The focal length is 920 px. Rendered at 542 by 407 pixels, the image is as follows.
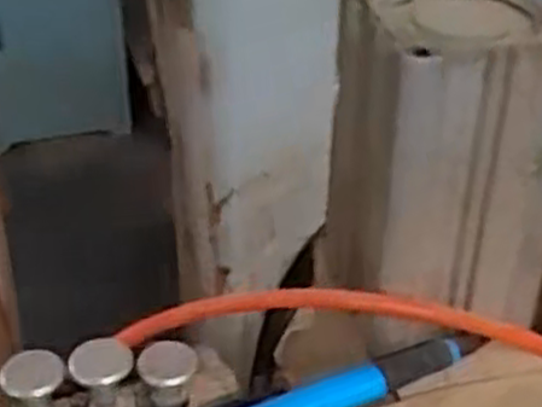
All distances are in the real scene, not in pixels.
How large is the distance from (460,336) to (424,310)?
0.081ft

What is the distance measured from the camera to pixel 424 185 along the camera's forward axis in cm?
30.3

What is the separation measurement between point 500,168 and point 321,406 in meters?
0.10

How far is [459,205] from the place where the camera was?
12.23 inches

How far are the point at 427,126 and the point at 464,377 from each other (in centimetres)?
9.9

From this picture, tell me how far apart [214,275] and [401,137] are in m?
0.74

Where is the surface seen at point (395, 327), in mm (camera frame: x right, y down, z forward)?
(44, 44, 324)

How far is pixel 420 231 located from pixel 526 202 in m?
0.04

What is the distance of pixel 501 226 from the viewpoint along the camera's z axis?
31.4 centimetres

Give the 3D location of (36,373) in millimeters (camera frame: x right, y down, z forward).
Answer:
(-72, 52, 283)

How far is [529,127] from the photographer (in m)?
0.29

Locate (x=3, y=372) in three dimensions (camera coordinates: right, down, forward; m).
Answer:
(-0.083, 0.052, 0.285)

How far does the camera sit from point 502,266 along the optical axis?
12.75 inches

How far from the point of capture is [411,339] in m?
0.33

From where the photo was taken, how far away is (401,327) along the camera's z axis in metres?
0.33

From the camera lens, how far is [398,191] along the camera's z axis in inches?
12.01

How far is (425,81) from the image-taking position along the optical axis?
0.881ft
